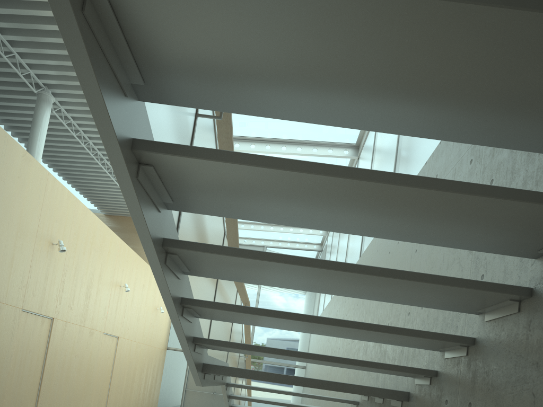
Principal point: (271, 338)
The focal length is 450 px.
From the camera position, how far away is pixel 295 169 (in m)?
1.37

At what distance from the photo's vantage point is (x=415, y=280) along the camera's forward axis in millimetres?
1824

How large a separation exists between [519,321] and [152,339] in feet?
40.2

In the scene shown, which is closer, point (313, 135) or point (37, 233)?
point (37, 233)

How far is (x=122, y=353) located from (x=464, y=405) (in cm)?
969

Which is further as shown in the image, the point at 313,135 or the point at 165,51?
the point at 313,135

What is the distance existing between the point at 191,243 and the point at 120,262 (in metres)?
8.73

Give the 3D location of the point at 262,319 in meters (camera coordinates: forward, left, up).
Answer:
(2.45, 0.05, 0.10)

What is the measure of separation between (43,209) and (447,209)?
6650 mm

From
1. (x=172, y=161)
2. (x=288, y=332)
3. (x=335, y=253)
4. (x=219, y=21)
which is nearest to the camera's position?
(x=219, y=21)

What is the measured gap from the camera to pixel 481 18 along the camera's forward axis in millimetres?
923

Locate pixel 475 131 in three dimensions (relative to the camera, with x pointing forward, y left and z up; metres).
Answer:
(1.30, -0.59, 0.60)

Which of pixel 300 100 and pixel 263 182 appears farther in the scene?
pixel 263 182

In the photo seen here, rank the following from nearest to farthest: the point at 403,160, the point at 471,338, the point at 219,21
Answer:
the point at 219,21 < the point at 471,338 < the point at 403,160

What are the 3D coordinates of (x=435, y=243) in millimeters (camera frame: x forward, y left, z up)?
(1807, -658, 380)

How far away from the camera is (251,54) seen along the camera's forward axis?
3.67 feet

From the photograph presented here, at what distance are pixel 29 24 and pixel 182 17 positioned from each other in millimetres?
5834

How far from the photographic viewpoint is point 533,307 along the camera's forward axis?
179 centimetres

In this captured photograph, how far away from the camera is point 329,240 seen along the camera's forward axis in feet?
42.5

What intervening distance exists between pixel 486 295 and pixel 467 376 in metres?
0.58

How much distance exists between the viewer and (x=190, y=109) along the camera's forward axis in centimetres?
206

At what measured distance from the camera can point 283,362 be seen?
15.1 meters

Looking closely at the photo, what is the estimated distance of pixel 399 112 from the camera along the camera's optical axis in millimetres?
1265
